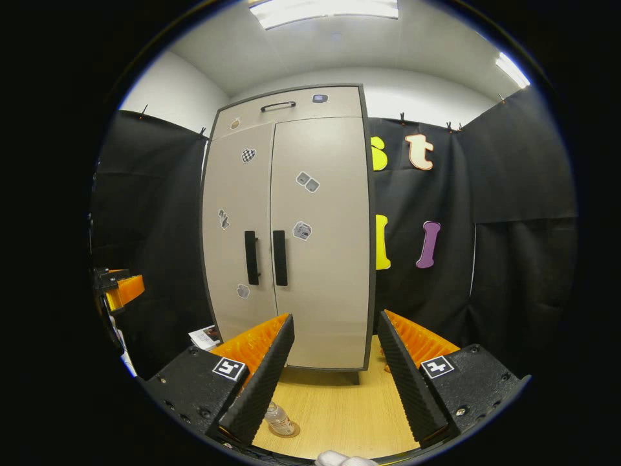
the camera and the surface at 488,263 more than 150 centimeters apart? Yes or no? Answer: no
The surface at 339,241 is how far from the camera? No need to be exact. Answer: 46 centimeters
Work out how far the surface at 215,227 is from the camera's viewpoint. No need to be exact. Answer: 52 centimeters
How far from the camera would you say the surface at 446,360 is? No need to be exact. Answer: 5 centimeters
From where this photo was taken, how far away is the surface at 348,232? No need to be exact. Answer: 45 centimeters
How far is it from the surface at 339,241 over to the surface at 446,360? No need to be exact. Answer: 41 centimeters
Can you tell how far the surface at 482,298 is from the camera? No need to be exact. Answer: 75 centimeters
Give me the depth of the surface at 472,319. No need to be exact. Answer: 80 centimeters
